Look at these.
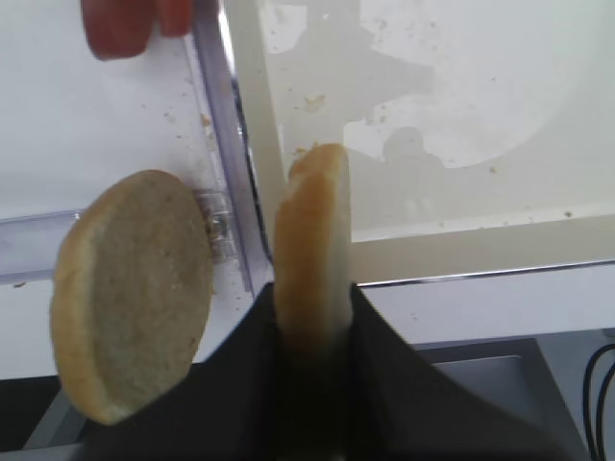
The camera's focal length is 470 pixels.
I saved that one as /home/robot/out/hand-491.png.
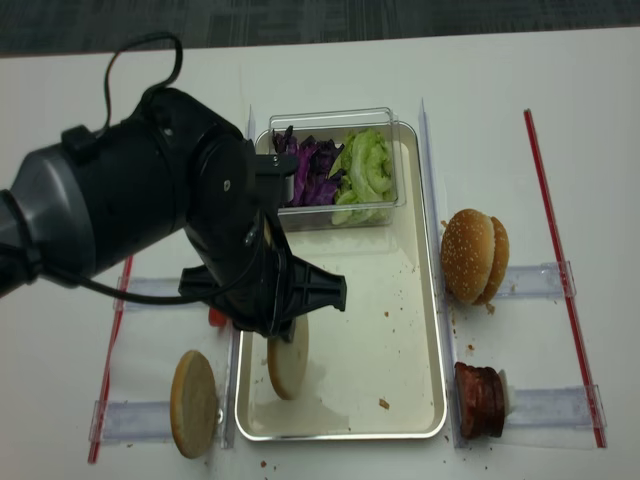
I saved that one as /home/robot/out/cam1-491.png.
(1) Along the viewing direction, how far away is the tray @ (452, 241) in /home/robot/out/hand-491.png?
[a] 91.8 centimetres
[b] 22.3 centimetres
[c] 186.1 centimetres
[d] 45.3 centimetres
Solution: [b]
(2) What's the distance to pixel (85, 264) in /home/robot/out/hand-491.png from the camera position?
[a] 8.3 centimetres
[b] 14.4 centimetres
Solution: [b]
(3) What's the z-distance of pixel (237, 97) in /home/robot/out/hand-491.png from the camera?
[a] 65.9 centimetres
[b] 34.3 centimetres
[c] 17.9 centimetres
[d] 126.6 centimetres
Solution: [c]
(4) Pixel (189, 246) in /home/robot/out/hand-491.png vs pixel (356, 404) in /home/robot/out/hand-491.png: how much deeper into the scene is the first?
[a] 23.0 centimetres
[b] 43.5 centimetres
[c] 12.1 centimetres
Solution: [c]
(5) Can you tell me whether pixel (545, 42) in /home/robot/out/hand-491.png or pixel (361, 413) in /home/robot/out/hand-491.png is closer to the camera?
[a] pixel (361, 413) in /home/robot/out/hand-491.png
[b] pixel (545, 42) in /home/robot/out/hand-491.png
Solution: [a]
